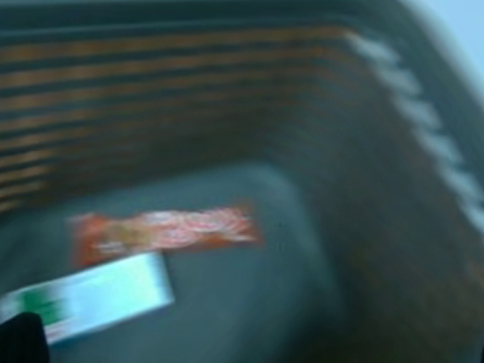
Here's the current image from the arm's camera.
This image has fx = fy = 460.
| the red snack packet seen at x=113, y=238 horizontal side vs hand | left |
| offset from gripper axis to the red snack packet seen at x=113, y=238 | 15 cm left, then 18 cm down |
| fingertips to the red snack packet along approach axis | 31 cm |
